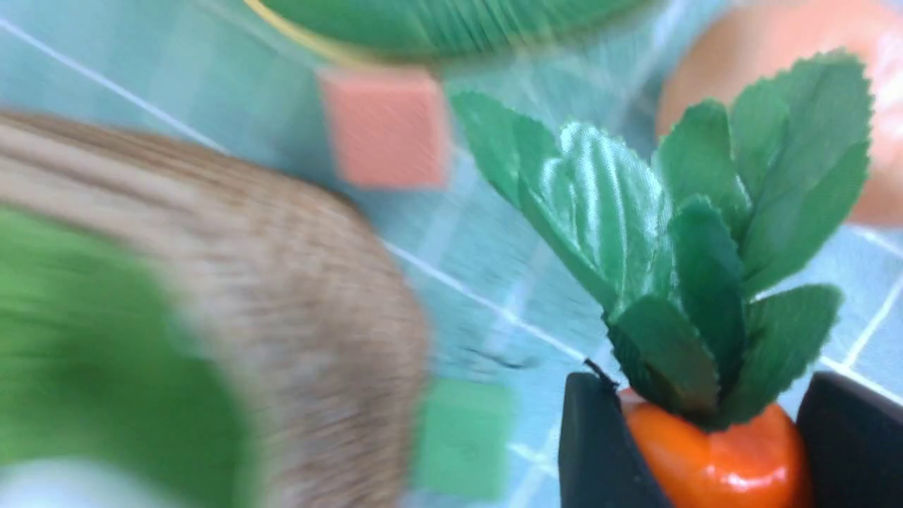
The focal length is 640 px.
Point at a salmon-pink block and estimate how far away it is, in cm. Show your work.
Pixel: (387, 127)
Opposite edges: (329, 129), (448, 129)
Apparent span = 448 - 329 = 119 px
True span ≈ 3.8 cm
Distance = focal length * true span / apparent span = 640 * 3.8 / 119 = 20.4 cm
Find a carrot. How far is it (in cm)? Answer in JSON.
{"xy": [712, 458], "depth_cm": 9.0}
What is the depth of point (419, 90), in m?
0.20
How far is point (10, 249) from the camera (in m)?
0.21
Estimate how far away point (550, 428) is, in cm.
26.3
